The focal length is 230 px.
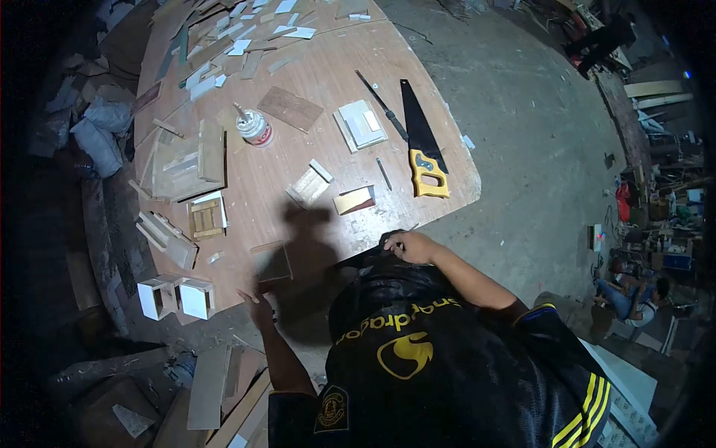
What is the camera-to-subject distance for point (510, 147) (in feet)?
4.908

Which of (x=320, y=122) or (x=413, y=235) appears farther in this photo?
(x=320, y=122)

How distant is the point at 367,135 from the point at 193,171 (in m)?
0.543

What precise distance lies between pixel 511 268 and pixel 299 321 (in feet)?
5.406

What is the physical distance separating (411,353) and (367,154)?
54.4 centimetres

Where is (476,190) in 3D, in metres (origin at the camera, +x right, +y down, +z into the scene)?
(0.348, -0.134, 0.689)

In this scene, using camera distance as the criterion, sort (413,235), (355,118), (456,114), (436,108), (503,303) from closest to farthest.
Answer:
(503,303), (413,235), (355,118), (436,108), (456,114)

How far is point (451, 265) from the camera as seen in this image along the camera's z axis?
46.0cm

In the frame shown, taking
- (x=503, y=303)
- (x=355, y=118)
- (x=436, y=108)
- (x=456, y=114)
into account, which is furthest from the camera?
(x=456, y=114)

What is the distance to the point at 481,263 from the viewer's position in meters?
1.539

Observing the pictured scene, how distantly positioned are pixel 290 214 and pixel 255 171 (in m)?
0.182

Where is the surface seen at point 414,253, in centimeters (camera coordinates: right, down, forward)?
(9.7, 4.8, 50.9)

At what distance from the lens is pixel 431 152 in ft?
2.085

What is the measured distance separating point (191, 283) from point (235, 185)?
0.356 meters

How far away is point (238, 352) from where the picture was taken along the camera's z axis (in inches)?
49.53

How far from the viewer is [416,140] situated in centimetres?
63.8

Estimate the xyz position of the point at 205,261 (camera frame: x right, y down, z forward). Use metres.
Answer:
(-0.559, 0.099, 0.624)

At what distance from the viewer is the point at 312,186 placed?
2.098ft

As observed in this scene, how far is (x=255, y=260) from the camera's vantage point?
627 millimetres

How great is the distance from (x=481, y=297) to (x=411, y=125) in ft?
1.717

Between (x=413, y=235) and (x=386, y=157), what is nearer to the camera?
(x=413, y=235)

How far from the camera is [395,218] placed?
0.667 metres

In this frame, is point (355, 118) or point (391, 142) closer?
point (355, 118)
